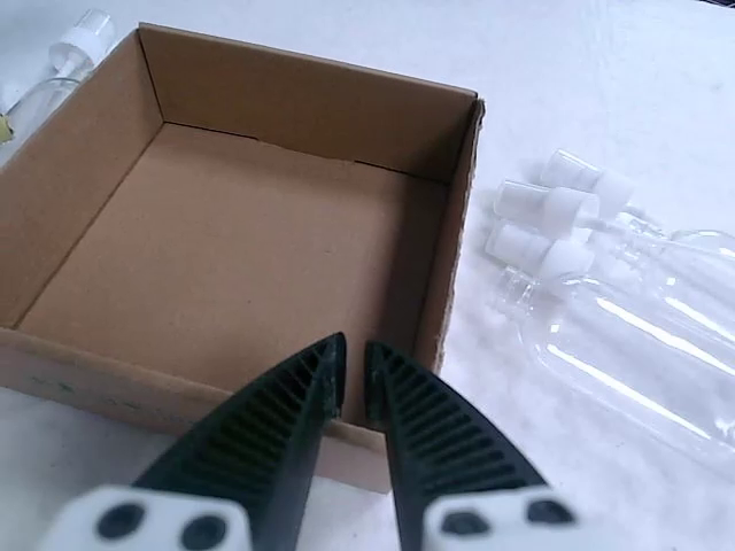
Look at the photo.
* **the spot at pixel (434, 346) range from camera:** 0.156 m
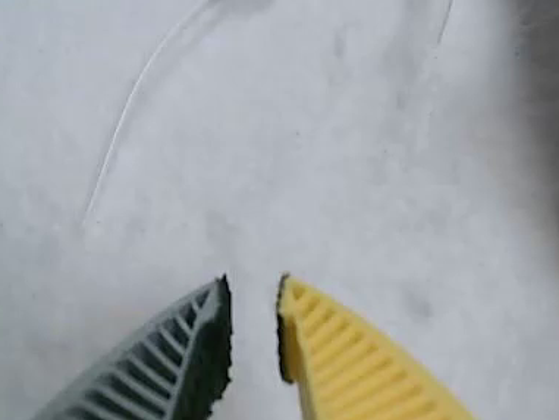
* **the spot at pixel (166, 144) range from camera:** 0.215 m
